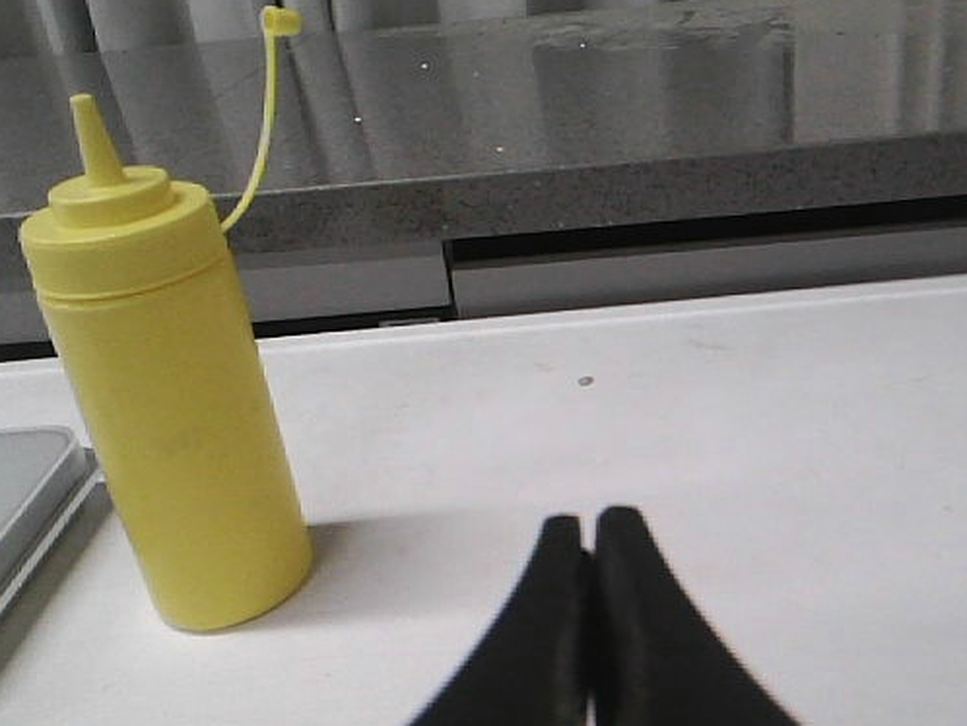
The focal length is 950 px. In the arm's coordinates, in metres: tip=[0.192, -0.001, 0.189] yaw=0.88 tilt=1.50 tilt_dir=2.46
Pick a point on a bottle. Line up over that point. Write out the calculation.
Bottle: pixel (140, 297)
Going straight down, the gripper lands: below the picture
Offset right in the picture ≈ -0.152 m
Offset up in the picture ≈ 0.191 m
Picture right, in the arm's axes = (cos(yaw), sin(yaw)) = (cos(0.88), sin(0.88)) = (0.637, 0.771)
Picture up, in the arm's axes = (-sin(yaw), cos(yaw)) = (-0.771, 0.637)
Move = offset right × picture right + offset up × picture up = -0.152 × (0.637, 0.771) + 0.191 × (-0.771, 0.637) = (-0.244, 0.004) m
Target = tip + move = (0.192, -0.001) + (-0.244, 0.004) = (-0.052, 0.003) m
Length of the move = √((-0.244)² + 0.004²) = 0.244 m
Lined up before the move (within 0.02 m)? 0.244 ≥ 0.02, so no
